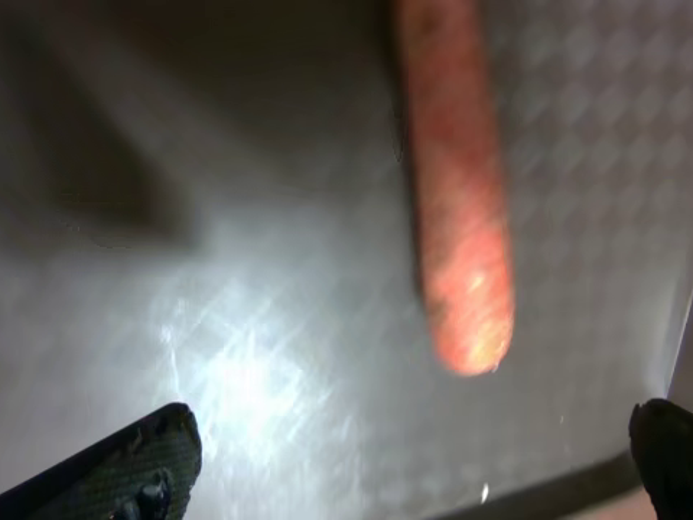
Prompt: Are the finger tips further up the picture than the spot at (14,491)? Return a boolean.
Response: true

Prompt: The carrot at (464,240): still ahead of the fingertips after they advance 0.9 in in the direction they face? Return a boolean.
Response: true

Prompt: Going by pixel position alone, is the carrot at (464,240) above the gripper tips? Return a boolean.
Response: true

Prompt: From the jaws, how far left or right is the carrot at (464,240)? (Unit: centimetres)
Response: right by 1.5 cm

